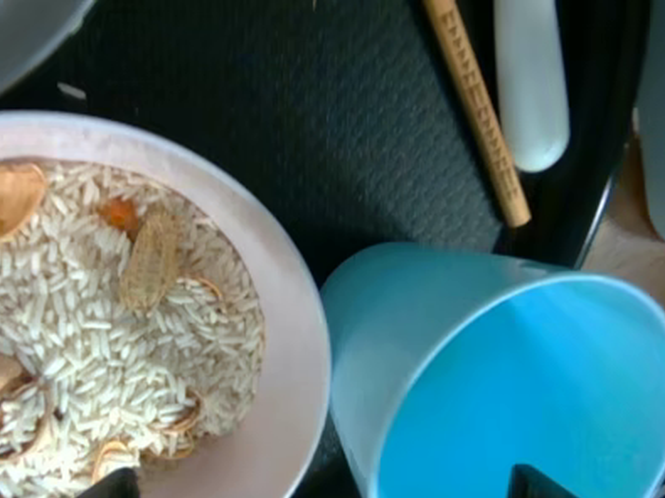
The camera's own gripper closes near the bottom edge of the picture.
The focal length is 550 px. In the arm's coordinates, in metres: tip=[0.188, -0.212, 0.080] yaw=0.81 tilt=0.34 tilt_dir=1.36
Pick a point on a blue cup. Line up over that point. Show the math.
Blue cup: pixel (512, 359)
Going straight down, the gripper lands at: (258, 355)
Error right in the picture ≈ 0.074 m
Error up in the picture ≈ -0.003 m
Picture right, in the arm's axes = (cos(yaw), sin(yaw)) = (cos(0.81), sin(0.81)) = (0.689, 0.724)
Picture up, in the arm's axes = (-sin(yaw), cos(yaw)) = (-0.724, 0.689)
Move = error right × picture right + error up × picture up = 0.074 × (0.689, 0.724) + (-0.003) × (-0.724, 0.689) = (0.053, 0.052) m
Goal = tip + move = (0.188, -0.212) + (0.053, 0.052) = (0.241, -0.160) m
Distance to move = √(0.053² + 0.052²) = 0.074 m
Lined up before the move (within 0.02 m)? 0.074 ≥ 0.02, so no
